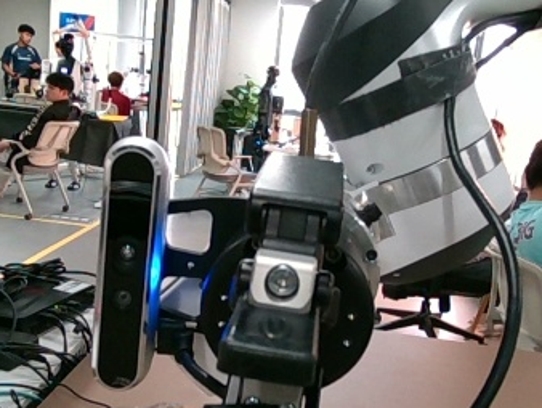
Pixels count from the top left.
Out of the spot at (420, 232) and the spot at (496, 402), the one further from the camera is the spot at (496, 402).
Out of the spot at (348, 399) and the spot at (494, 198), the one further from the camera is the spot at (348, 399).
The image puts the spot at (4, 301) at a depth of 1.24 meters.
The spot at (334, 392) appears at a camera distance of 1.12 meters.
